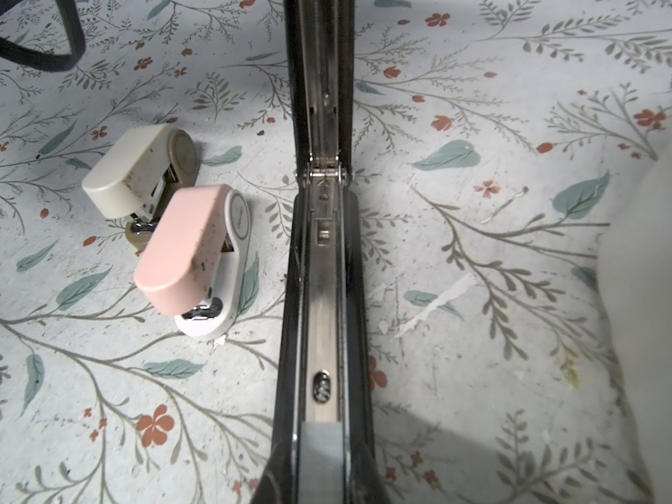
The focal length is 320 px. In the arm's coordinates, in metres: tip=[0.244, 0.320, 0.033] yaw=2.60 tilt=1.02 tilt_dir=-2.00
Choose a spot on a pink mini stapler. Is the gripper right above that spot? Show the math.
Pink mini stapler: at (188, 252)
Spot straight below the gripper: (318, 461)
Offset right in the image ≈ -0.046 m
Offset up in the image ≈ 0.065 m
Image right, in the arm's axes = (cos(yaw), sin(yaw)) = (cos(2.60), sin(2.60)) = (-0.857, 0.516)
Image up, in the arm's axes = (-sin(yaw), cos(yaw)) = (-0.516, -0.857)
Move = offset right × image right + offset up × image up = -0.046 × (-0.857, 0.516) + 0.065 × (-0.516, -0.857) = (0.006, -0.079) m
Goal = tip + move = (0.244, 0.320) + (0.006, -0.079) = (0.250, 0.241) m
Length of the move = √(0.006² + (-0.079)²) = 0.079 m
Lined up (within 0.02 m)? 0.079 ≥ 0.02, so no
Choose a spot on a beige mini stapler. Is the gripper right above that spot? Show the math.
Beige mini stapler: at (130, 178)
Spot straight below the gripper: (318, 461)
Offset right in the image ≈ -0.085 m
Offset up in the image ≈ 0.108 m
Image right, in the arm's axes = (cos(yaw), sin(yaw)) = (cos(2.60), sin(2.60)) = (-0.857, 0.516)
Image up, in the arm's axes = (-sin(yaw), cos(yaw)) = (-0.516, -0.857)
Move = offset right × image right + offset up × image up = -0.085 × (-0.857, 0.516) + 0.108 × (-0.516, -0.857) = (0.017, -0.136) m
Goal = tip + move = (0.244, 0.320) + (0.017, -0.136) = (0.261, 0.184) m
Length of the move = √(0.017² + (-0.136)²) = 0.137 m
Lined up (within 0.02 m)? 0.137 ≥ 0.02, so no
